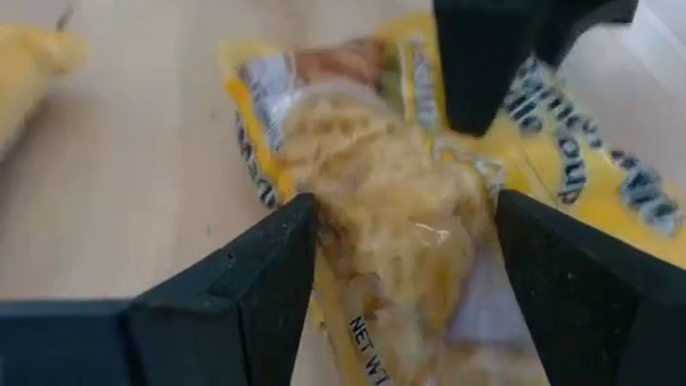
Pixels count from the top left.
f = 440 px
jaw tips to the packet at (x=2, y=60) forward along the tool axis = 3.2 cm
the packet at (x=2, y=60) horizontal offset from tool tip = left 11.8 cm
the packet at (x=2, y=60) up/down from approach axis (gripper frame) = up 3.5 cm
